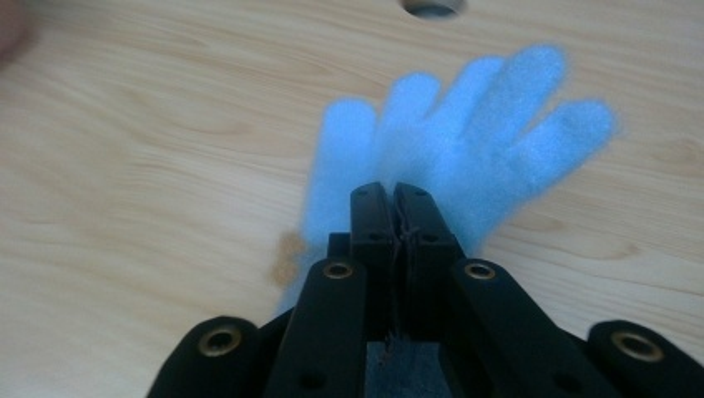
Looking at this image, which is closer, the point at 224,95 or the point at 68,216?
the point at 68,216

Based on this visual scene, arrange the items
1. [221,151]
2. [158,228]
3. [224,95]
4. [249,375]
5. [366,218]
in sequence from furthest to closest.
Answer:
[224,95], [221,151], [158,228], [366,218], [249,375]

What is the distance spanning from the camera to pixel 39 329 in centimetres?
15.8

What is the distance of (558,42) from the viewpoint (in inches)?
9.56

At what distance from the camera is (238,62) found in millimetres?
246

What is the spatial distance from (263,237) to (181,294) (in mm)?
44

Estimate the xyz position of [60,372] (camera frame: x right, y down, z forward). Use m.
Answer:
(-0.120, 0.071, 0.148)

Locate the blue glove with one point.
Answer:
[464, 141]

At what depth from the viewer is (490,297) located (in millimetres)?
65

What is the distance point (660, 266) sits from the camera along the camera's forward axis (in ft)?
0.52

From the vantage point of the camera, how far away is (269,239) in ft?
0.57

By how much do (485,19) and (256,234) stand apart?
22.3 centimetres

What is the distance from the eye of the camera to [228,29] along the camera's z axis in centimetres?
26.6

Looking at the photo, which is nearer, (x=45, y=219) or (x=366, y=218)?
(x=366, y=218)

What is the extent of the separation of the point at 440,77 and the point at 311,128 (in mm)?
90

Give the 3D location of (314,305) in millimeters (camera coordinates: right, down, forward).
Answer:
(-6, 19, 63)

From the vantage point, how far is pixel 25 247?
0.585ft

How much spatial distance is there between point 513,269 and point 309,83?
16.2cm
